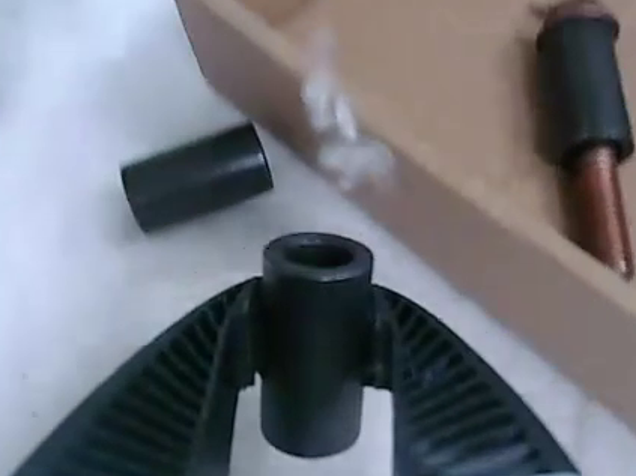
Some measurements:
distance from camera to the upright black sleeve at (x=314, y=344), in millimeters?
113 millimeters
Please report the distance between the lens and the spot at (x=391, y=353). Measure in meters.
0.109 meters
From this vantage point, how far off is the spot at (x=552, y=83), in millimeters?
174 millimeters
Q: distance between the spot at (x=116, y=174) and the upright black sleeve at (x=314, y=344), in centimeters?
8.7 centimeters
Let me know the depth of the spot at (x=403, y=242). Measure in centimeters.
16.4 centimeters
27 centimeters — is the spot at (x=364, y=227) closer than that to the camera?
yes
